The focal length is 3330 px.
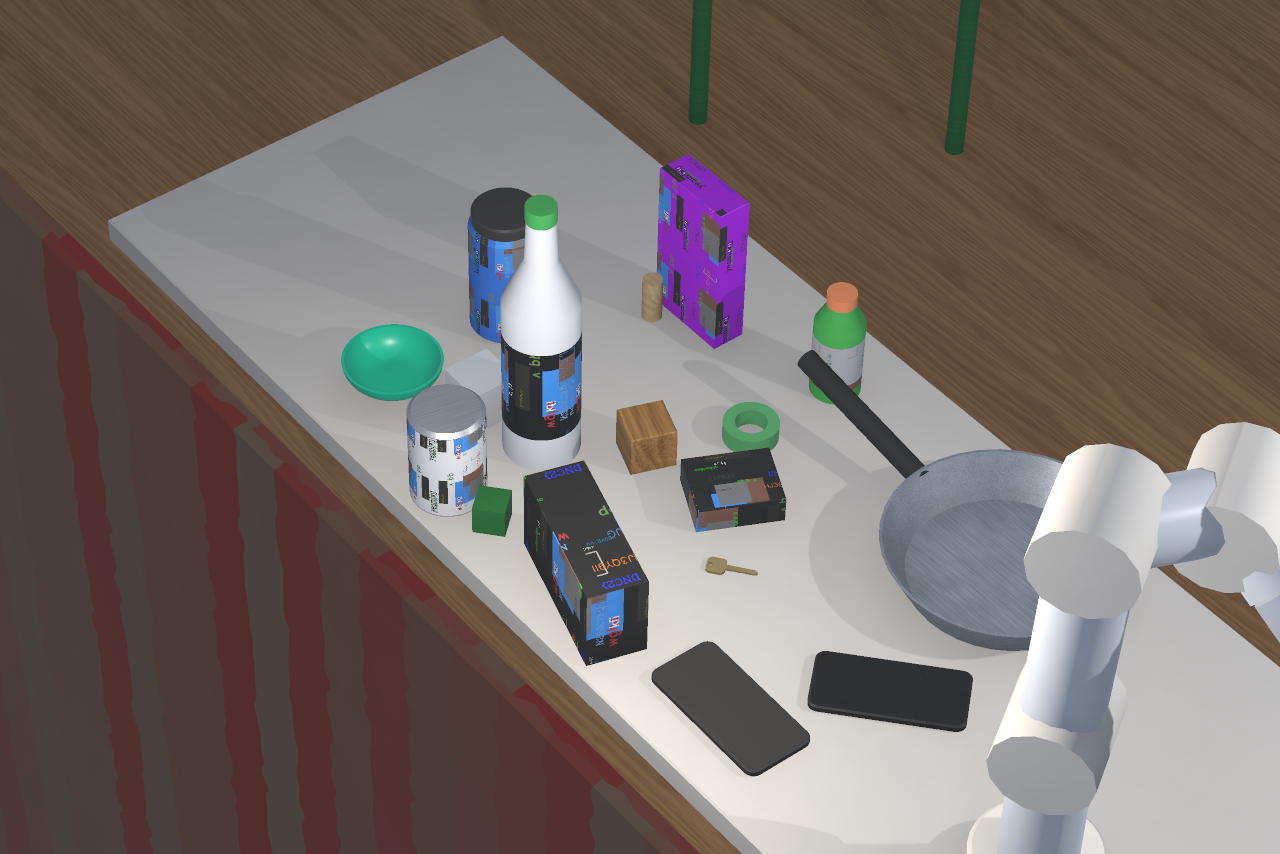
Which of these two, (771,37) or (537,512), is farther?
(771,37)

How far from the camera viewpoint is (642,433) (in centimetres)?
316.3

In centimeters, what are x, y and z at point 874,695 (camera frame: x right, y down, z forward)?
(21.0, 24.1, 298.4)

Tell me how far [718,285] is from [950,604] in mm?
412

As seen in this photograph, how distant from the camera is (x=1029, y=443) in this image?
14.593 ft

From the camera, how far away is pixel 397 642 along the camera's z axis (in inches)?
92.01

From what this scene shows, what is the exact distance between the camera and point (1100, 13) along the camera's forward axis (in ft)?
16.813

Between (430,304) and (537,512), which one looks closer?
(537,512)

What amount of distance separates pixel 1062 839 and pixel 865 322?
25.47 inches

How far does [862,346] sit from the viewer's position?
3.226m

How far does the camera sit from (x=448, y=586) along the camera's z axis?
424.1 centimetres

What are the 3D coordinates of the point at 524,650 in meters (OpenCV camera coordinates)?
(-0.144, 0.280, 4.166)

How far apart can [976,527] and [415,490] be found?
0.530 metres

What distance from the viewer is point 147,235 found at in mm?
3422

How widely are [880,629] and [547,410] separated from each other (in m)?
0.377

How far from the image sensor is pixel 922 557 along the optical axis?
3.113 m

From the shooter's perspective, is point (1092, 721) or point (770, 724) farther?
point (770, 724)
